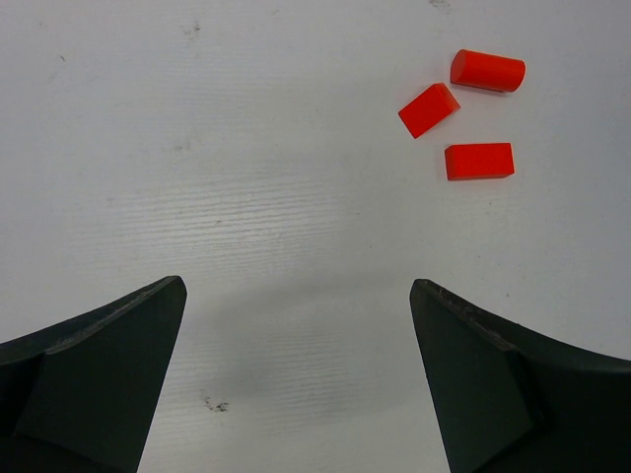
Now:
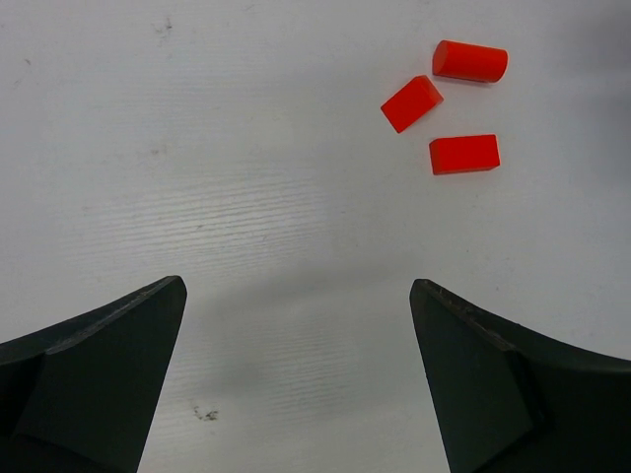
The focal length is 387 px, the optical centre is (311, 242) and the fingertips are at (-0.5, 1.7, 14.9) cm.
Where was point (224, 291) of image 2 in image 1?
[239, 286]
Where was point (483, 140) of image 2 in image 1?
[498, 148]
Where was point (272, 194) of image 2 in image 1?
[290, 193]
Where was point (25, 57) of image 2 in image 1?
[60, 54]
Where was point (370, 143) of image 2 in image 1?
[386, 147]
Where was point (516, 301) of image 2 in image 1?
[525, 307]
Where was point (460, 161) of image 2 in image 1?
[475, 168]
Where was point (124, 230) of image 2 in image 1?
[145, 222]
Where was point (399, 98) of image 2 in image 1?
[417, 104]
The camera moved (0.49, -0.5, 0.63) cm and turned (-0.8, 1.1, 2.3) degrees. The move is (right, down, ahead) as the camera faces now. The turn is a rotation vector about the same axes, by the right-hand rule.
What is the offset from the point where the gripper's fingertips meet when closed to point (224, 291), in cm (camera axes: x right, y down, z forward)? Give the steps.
Same point in image 1: (239, 286)
Lens distortion: small
Without the rotation = (239, 286) rotated by (0.8, -1.1, -2.3) degrees = (233, 284)
Disparity in x = 233 − 224 = 9 px, too small to triangulate
Estimated depth ≈ 26.7 cm
Right of the camera = (x − centre x) × depth / focal length = (224 − 311) × 26.7 / 387 = -6.0 cm
Down from the camera = (y − centre y) × depth / focal length = (291 − 242) × 26.7 / 387 = 3.4 cm
From the fingertips = (right, down, depth) − fingertips = (-6.0, 3.4, 26.7) − (-0.5, 1.7, 14.9) = (-5.5, 1.7, 11.8) cm
Would closing now pinch that exact spot? no
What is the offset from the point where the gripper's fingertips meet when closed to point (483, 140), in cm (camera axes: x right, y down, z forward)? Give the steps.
Same point in image 1: (498, 148)
Lens distortion: small
Without the rotation = (498, 148) rotated by (0.8, -1.1, -2.3) degrees = (486, 136)
Disparity in y = 136 − 140 = -4 px, too small to triangulate
Estimated depth ≈ 29.2 cm
Right of the camera ≈ 13.1 cm
Down from the camera ≈ -7.8 cm
From the fingertips = (right, down, depth) − fingertips = (13.1, -7.8, 29.2) − (-0.5, 1.7, 14.9) = (13.6, -9.5, 14.3) cm
Would closing now pinch that exact spot? no
